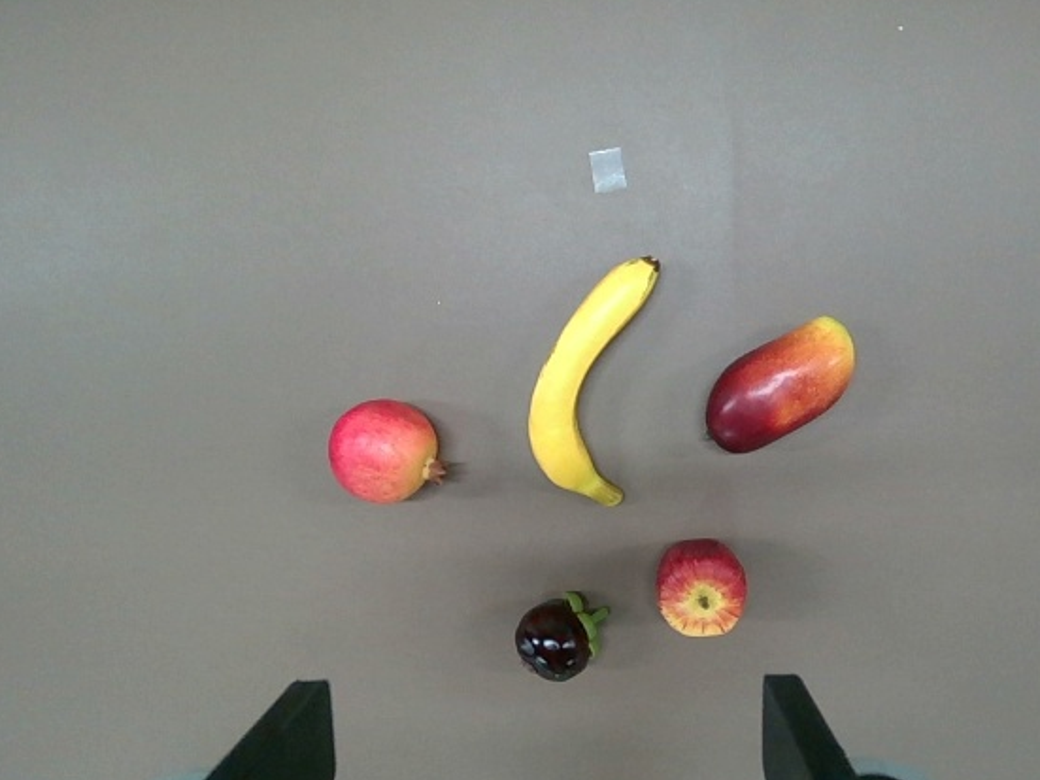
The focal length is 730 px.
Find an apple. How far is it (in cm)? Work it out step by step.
Pixel: (699, 578)
Opposite edges: (702, 539), (702, 635)
Span in pixels = 635 - 539 = 96 px
Actual span ≈ 7.0 cm
Depth = focal length * actual span / span in pixels = 730 * 7.0 / 96 = 53.2 cm
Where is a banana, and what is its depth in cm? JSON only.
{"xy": [612, 305], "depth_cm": 52.1}
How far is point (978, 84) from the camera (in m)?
0.52
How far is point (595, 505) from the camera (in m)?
0.58
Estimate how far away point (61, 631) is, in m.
0.63
